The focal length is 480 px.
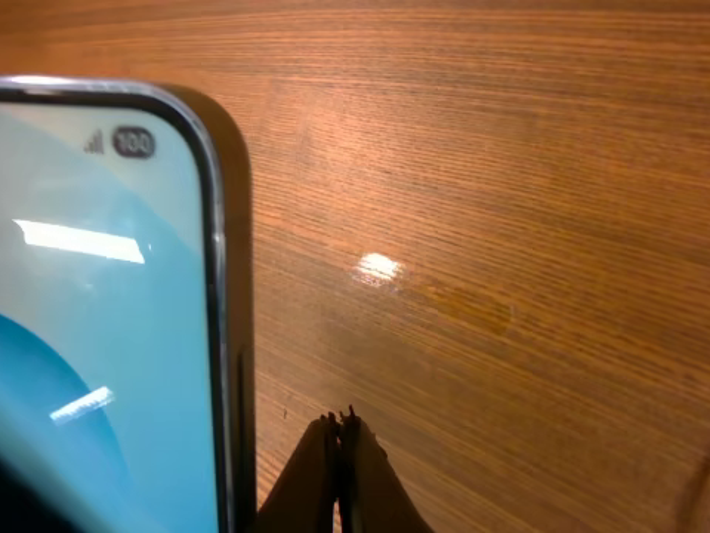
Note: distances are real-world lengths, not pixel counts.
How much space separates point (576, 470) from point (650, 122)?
0.508 feet

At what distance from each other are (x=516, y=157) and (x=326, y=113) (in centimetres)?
11.9

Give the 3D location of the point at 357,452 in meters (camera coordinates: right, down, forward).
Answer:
(0.000, 0.029, 0.076)

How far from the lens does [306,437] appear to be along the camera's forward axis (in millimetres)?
82

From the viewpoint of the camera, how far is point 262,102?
31.7 cm

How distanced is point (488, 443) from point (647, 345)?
0.082 metres

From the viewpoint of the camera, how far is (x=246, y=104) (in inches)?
12.74

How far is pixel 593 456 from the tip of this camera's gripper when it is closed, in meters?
0.163

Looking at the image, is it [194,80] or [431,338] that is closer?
[431,338]

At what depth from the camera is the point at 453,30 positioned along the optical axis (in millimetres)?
258

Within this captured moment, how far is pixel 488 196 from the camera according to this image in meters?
0.241

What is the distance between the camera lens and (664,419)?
19.9 cm

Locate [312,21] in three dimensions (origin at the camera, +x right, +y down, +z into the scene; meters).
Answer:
(-0.027, -0.156, 0.303)

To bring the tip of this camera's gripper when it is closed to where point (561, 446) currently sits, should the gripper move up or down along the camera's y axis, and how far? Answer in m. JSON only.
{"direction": "down", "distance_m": 0.045}

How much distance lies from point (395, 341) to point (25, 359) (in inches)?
7.73

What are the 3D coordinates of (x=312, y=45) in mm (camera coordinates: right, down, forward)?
(-27, -140, 301)

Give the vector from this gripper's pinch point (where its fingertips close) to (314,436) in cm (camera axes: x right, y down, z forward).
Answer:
(-0.3, -0.6, -1.3)

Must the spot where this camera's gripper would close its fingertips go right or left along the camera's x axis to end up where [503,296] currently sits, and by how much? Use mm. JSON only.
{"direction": "right", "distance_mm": 75}

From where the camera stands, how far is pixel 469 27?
0.254 metres

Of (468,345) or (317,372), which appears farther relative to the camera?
(317,372)

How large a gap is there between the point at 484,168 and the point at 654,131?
0.073 m

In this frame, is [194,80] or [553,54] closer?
[553,54]

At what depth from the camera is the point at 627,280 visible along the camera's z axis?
0.688 feet

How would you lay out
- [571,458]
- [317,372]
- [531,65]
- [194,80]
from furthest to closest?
[194,80] → [317,372] → [531,65] → [571,458]

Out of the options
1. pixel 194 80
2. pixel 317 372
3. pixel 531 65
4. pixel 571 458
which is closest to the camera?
pixel 571 458

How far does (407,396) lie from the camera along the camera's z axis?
251mm

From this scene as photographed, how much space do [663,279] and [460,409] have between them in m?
0.106
